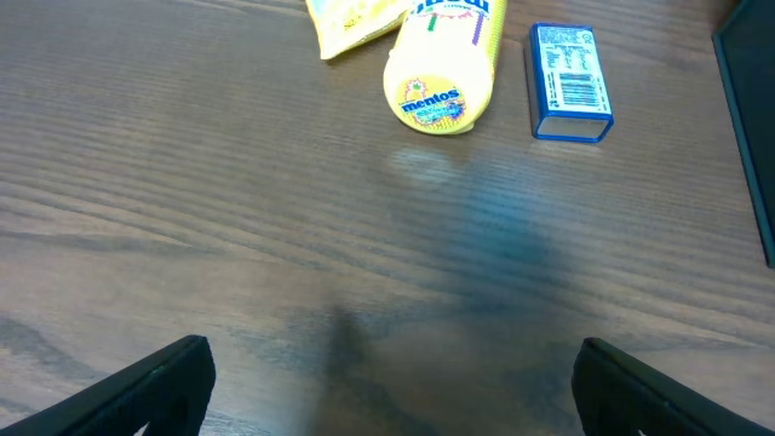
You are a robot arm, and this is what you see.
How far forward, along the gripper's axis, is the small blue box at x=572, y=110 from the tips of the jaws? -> Roughly 144 millimetres.
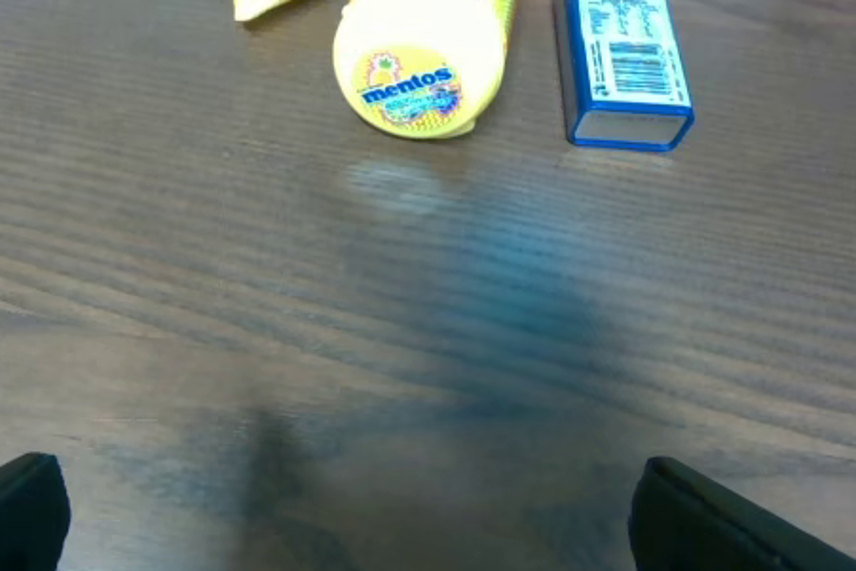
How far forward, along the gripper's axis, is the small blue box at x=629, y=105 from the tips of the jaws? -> Roughly 144 millimetres.
